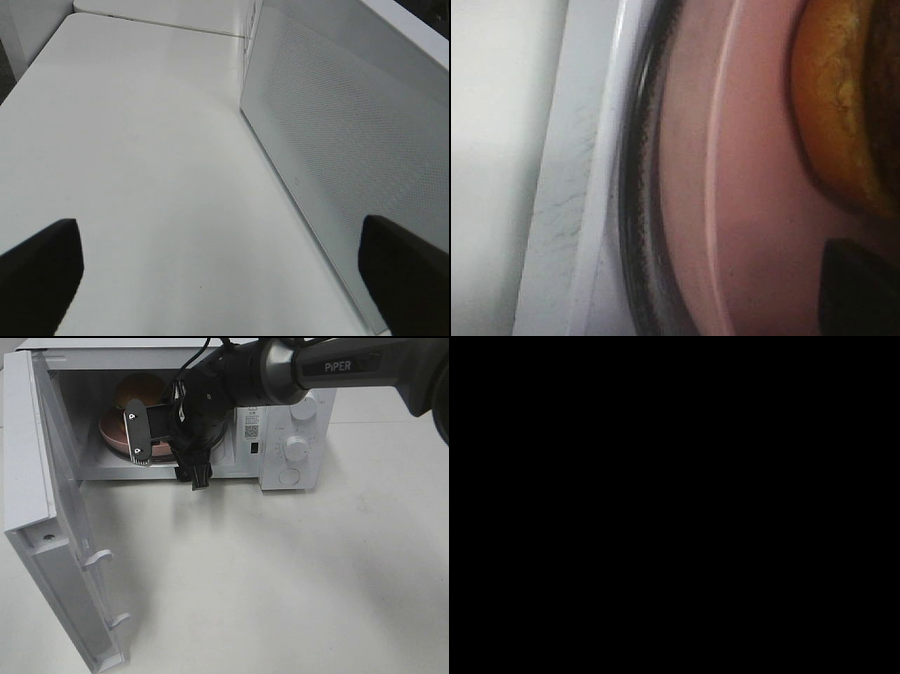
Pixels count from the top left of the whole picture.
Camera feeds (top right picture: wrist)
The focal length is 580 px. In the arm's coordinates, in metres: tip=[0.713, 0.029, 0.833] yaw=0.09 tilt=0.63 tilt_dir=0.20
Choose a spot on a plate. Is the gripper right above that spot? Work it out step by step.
Plate: at (736, 228)
Spot straight below the gripper: (460, 172)
Error right in the image ~ 0.075 m
Error up in the image ~ -0.022 m
Image right, in the arm's axes = (cos(yaw), sin(yaw)) = (cos(0.09), sin(0.09)) = (0.996, 0.090)
Image up, in the arm's axes = (-sin(yaw), cos(yaw)) = (-0.090, 0.996)
Move = error right * image right + error up * image up = 0.075 * (0.996, 0.090) + (-0.022) * (-0.090, 0.996) = (0.077, -0.015) m
Target = tip + move = (0.713, 0.029) + (0.077, -0.015) = (0.790, 0.014) m
Length of the move = sqrt(0.077**2 + (-0.015)**2) = 0.078 m
Lined up (within 0.02 m)? 0.078 >= 0.02, so no
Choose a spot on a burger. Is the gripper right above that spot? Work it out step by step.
Burger: at (871, 113)
Spot straight below the gripper: (460, 172)
Error right in the image ~ 0.100 m
Error up in the image ~ 0.021 m
Image right, in the arm's axes = (cos(yaw), sin(yaw)) = (cos(0.09), sin(0.09)) = (0.996, 0.090)
Image up, in the arm's axes = (-sin(yaw), cos(yaw)) = (-0.090, 0.996)
Move = error right * image right + error up * image up = 0.100 * (0.996, 0.090) + 0.021 * (-0.090, 0.996) = (0.098, 0.030) m
Target = tip + move = (0.713, 0.029) + (0.098, 0.030) = (0.811, 0.059) m
Length of the move = sqrt(0.098**2 + 0.030**2) = 0.102 m
Lined up (within 0.02 m)? 0.102 >= 0.02, so no
